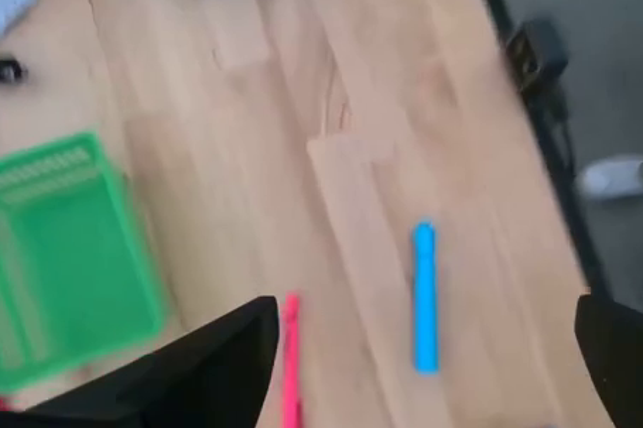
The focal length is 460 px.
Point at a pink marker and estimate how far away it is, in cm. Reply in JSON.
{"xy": [291, 420], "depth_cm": 35.8}
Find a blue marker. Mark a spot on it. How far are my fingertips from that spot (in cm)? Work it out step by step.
Where the fingertips would meet: pixel (433, 320), depth ≈ 11.0 cm
Blue marker: pixel (423, 235), depth ≈ 38.3 cm
Ahead = object depth - fingertip depth = 38.3 - 11.0 = 27.3 cm
Right of the fingertips ≈ 1.7 cm
Down from the fingertips ≈ -2.3 cm
Total distance = √(ahead² + right² + down²) = √(27.3² + 1.7² + (-2.3)²) = 27.4 cm
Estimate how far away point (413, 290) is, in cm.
38.7
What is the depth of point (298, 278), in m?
0.38
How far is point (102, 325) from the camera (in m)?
0.36
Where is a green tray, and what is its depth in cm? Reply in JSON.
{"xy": [58, 284], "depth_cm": 35.7}
